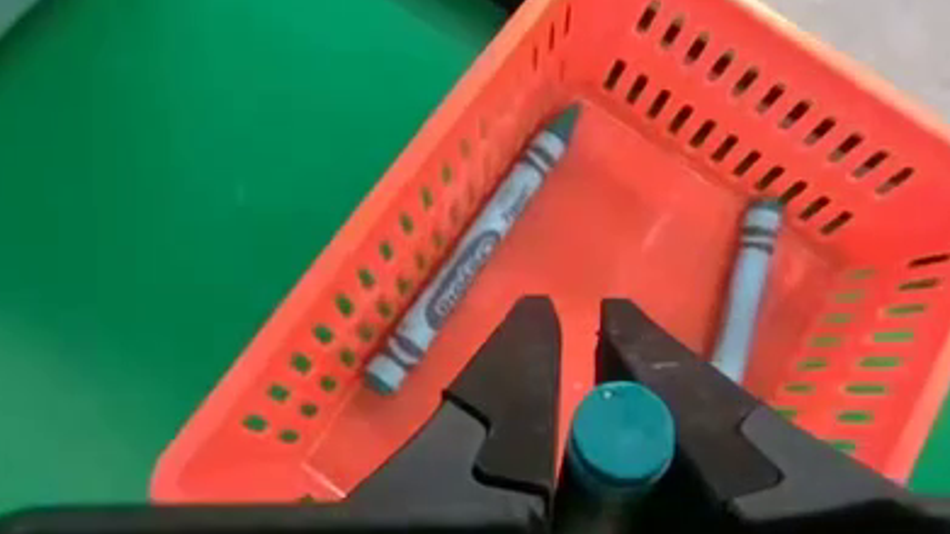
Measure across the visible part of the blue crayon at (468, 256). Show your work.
Physical size ≈ 8.9 cm
Endpoints: (374, 390), (577, 105)
Size in pixels = √((577 − 374)² + (390 − 105)²) = 350 px
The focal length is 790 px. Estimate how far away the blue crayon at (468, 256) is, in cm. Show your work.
Depth = focal length × physical size / size in pixels = 790 × 8.9 / 350 = 20.1 cm
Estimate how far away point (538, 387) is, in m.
0.079
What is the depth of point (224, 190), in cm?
20.4
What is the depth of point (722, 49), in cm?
18.3
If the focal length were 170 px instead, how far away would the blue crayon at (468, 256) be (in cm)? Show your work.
Depth = focal length × physical size / size in pixels = 170 × 8.9 / 350 = 4.3 cm
